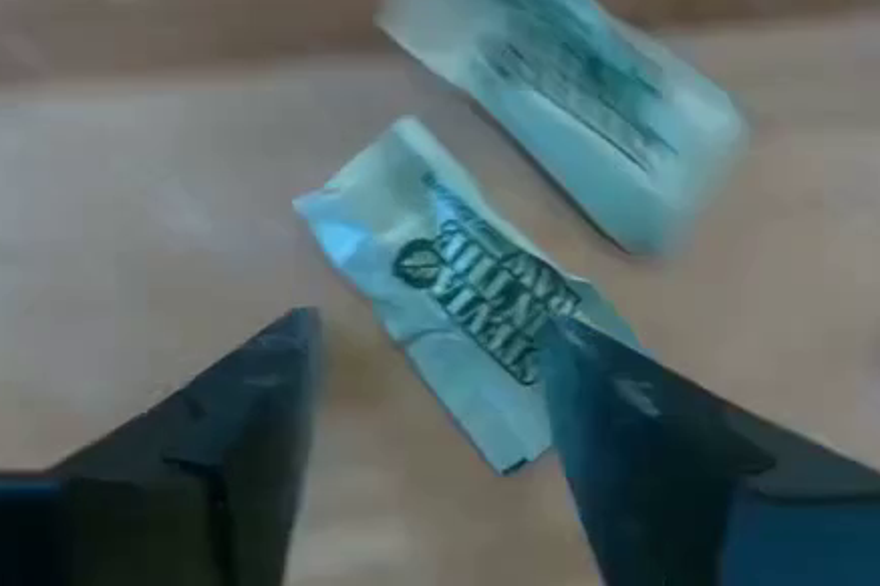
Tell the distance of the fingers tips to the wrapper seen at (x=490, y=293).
about 1.3 cm

